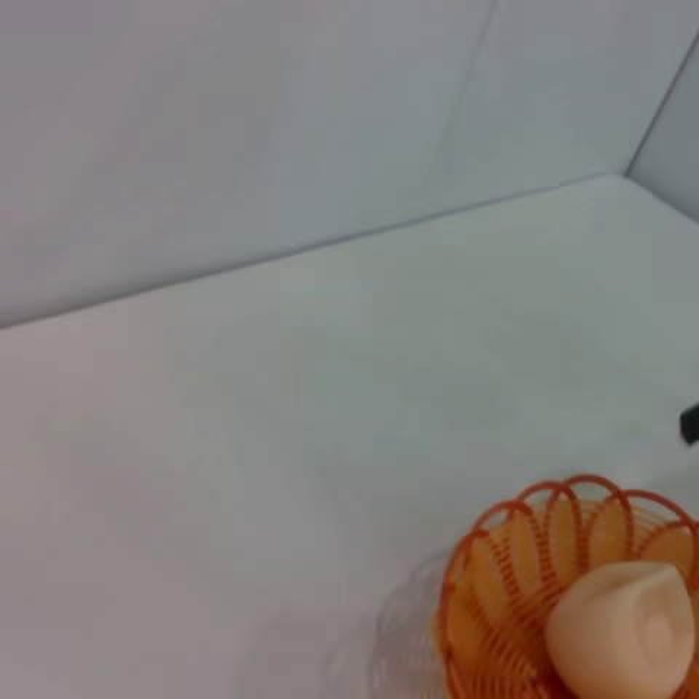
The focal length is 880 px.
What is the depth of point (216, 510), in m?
0.389
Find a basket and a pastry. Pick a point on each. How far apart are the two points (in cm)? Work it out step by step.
Basket: at (495, 573), depth ≈ 37.8 cm
Pastry: at (625, 634), depth ≈ 34.4 cm
Gap across the image ≈ 5.1 cm
Depth gap = 37.8 − 34.4 = 3.4 cm
Distance = √(gap across the image² + depth gap²) = √(5.1² + 3.4²) = 6.1 cm
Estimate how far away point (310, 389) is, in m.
0.479
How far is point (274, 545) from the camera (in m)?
0.386
